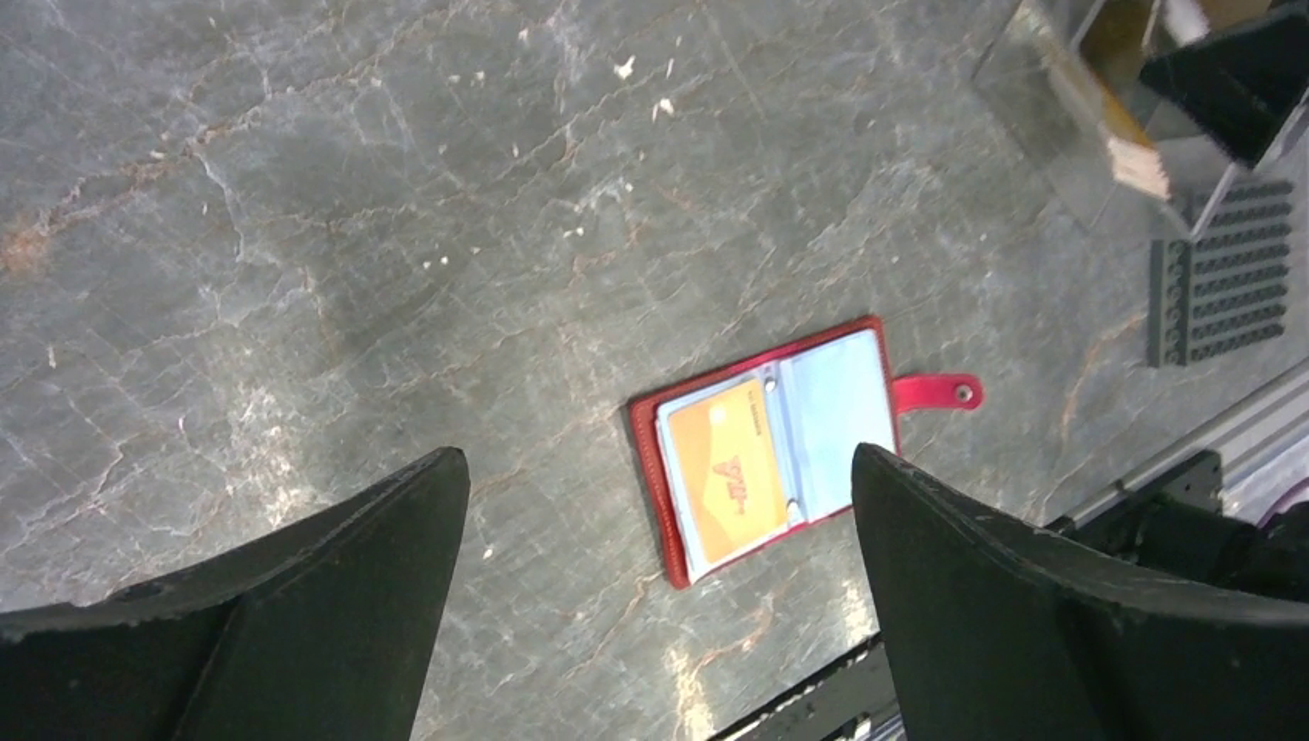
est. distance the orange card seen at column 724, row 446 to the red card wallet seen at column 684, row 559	2.4 inches
